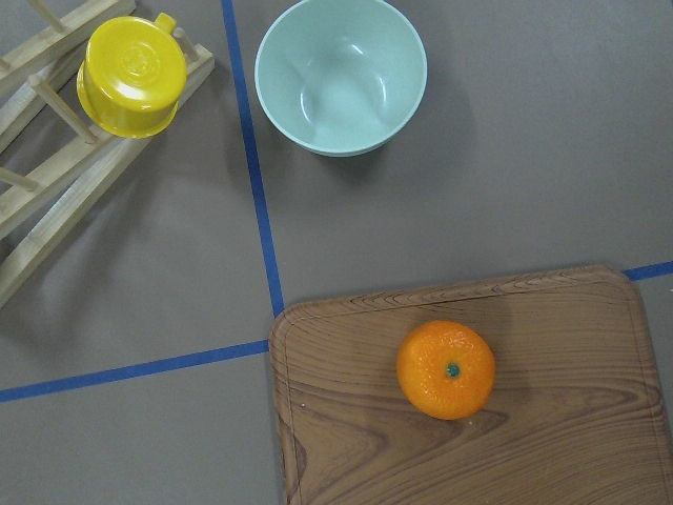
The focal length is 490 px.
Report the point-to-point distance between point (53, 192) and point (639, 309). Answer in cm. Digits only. 46.8
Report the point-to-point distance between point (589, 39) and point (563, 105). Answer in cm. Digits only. 6.8
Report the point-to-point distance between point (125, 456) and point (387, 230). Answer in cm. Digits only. 28.2
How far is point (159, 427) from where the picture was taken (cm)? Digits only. 39.7
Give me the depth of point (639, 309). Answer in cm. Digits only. 38.8
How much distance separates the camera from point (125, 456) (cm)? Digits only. 39.4
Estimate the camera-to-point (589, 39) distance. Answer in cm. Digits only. 43.4
